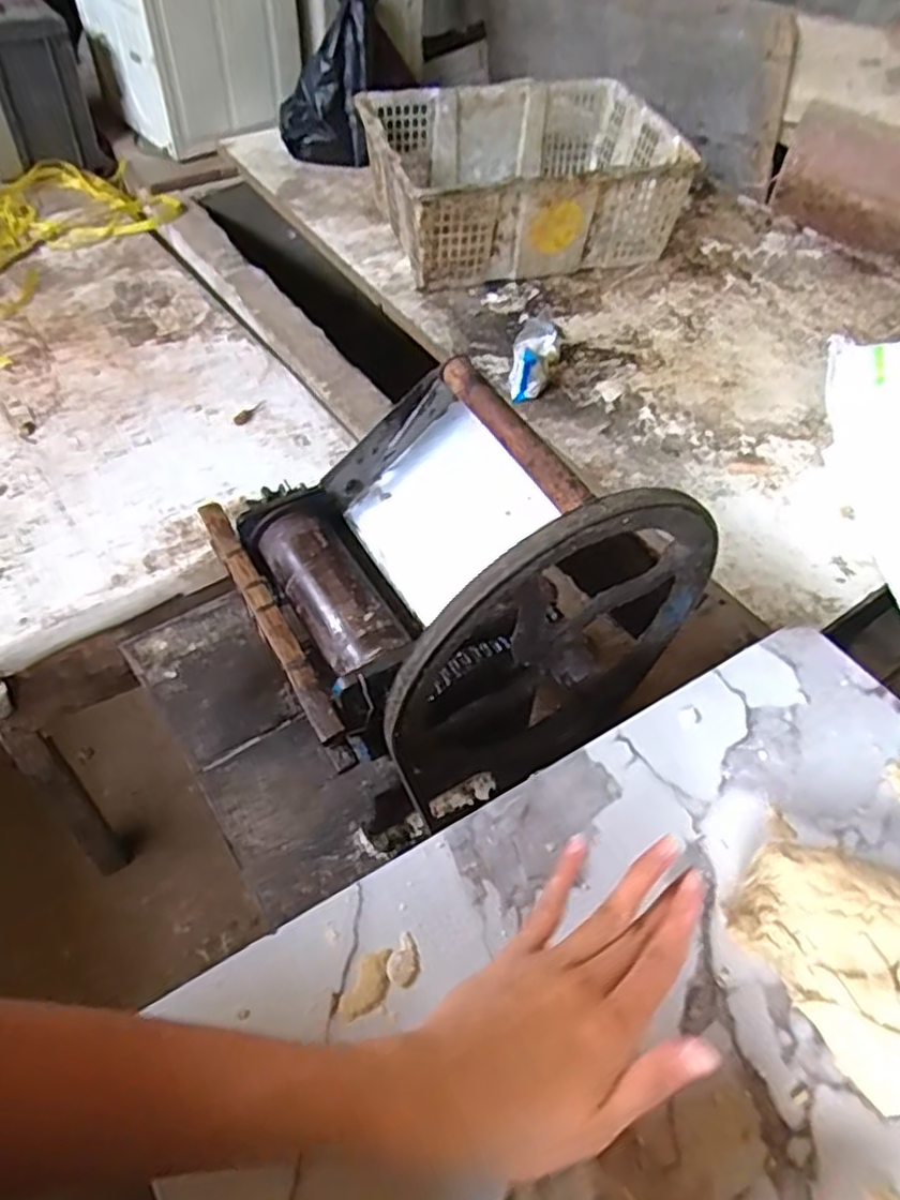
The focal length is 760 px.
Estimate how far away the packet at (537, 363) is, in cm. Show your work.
Opposite edges: (542, 313), (530, 400)
True size ≈ 12.2 cm
Size in pixels = √((542 - 530)² + (400 - 313)²) = 88 px
Depth = focal length × true size / size in pixels = 760 × 12.2 / 88 = 105.4 cm
